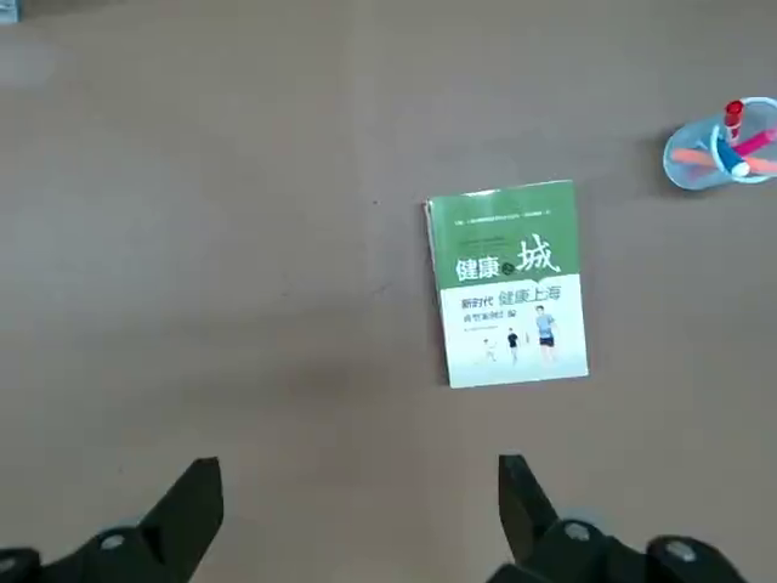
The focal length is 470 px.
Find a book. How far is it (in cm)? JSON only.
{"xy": [505, 260], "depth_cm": 57.5}
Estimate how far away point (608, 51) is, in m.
0.585
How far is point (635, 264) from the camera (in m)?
0.611
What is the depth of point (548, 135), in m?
0.597
